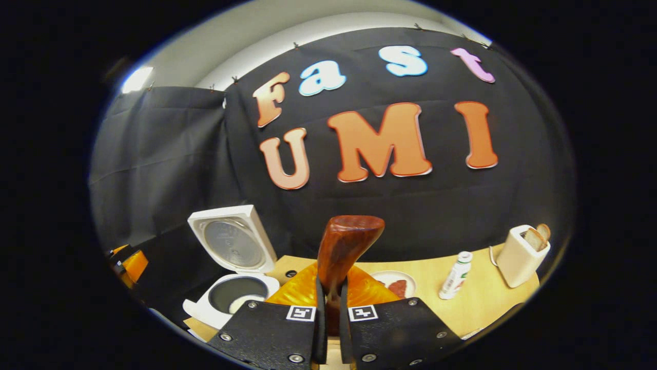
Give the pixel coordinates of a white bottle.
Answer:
[454,277]

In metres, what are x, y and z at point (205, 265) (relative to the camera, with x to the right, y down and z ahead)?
(-0.666, 0.474, 0.594)

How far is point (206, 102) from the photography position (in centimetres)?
75.9

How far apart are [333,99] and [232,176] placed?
2.614ft

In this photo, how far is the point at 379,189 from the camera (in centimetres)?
62.0

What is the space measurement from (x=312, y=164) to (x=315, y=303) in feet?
2.208

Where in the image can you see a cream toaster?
(521,254)

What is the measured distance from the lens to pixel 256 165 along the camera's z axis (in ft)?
2.878

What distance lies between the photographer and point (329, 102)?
0.612 metres

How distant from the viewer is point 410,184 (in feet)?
1.854

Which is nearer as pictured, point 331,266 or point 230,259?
point 331,266

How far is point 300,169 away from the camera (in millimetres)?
747

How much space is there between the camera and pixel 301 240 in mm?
888

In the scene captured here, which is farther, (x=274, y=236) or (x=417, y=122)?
(x=274, y=236)

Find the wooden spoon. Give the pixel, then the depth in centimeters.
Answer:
(341, 252), 8.3 centimeters

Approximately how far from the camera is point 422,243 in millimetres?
590

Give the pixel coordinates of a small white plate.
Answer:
[382, 280]

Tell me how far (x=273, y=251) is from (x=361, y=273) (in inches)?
12.51

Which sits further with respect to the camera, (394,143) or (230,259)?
(394,143)

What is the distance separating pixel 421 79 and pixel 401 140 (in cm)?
33.2

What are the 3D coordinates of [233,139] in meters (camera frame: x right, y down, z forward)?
(-0.631, -0.369, 0.908)
